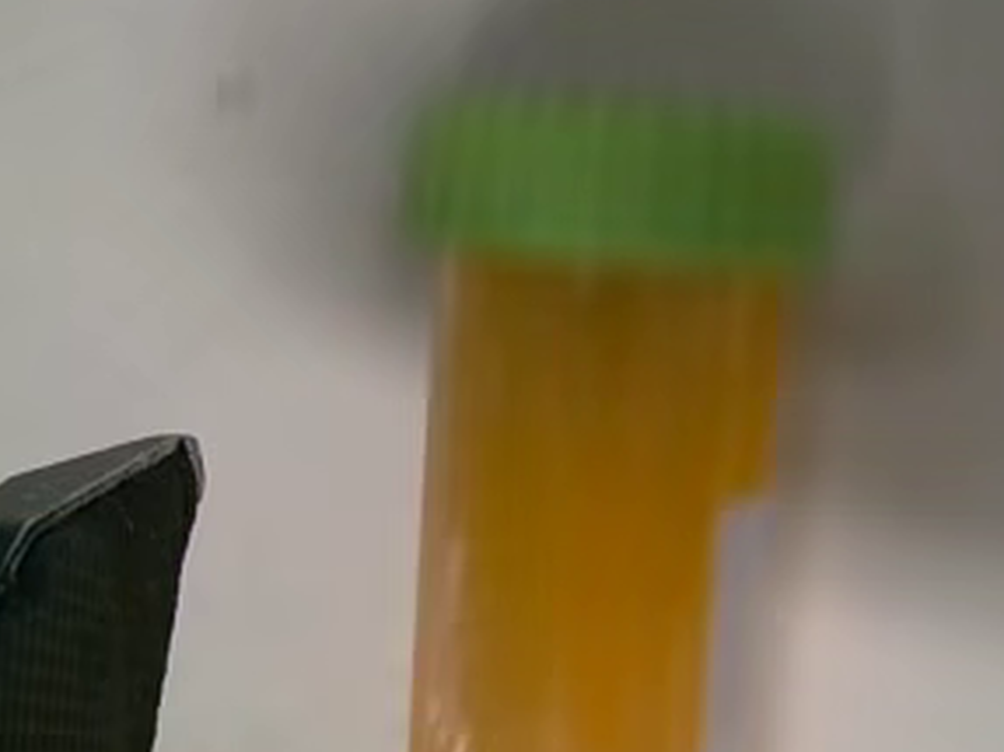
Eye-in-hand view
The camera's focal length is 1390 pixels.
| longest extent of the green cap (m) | 0.040 |
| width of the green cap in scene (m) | 0.013 |
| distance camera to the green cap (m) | 0.105 |
